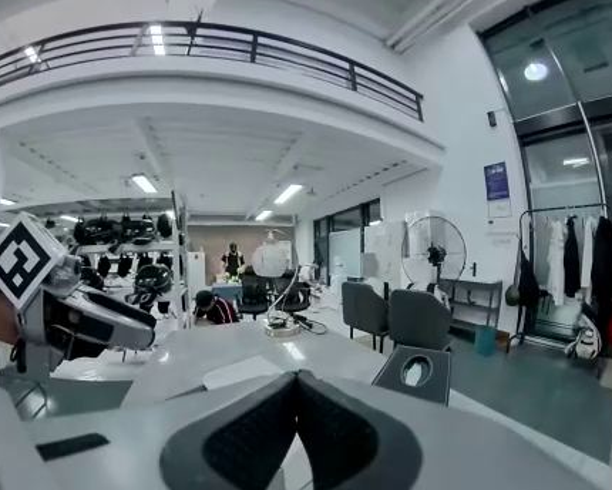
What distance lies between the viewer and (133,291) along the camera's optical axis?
1.485 m

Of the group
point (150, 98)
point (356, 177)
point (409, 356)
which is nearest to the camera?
point (409, 356)

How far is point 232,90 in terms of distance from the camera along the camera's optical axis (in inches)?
65.48

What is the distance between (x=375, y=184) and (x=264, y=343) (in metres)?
3.923

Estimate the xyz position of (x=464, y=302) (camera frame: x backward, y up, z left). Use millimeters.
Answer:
(-2360, -695, -2044)

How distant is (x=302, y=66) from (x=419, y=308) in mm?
2792

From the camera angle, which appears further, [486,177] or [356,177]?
[356,177]

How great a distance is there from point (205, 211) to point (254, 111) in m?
3.684

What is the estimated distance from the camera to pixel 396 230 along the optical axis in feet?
10.224

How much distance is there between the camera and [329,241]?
532.0 centimetres

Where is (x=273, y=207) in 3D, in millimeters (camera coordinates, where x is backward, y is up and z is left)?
(-4870, 864, 725)

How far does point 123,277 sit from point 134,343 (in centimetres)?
235.0

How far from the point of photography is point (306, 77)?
6.127 ft

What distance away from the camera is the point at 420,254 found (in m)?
2.752

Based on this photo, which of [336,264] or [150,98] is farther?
[336,264]

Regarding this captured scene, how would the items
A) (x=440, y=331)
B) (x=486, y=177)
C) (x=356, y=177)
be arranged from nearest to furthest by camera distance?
(x=440, y=331), (x=486, y=177), (x=356, y=177)

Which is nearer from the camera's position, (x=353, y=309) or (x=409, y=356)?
(x=409, y=356)

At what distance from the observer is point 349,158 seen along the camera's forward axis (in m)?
3.335

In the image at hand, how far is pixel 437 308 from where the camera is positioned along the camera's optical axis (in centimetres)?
112.8

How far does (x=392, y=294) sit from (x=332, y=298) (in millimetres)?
3726

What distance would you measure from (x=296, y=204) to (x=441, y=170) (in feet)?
10.089

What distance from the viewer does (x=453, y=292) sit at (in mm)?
2579

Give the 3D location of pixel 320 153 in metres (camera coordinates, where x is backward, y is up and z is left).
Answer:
(-3.118, 1.367, -0.224)
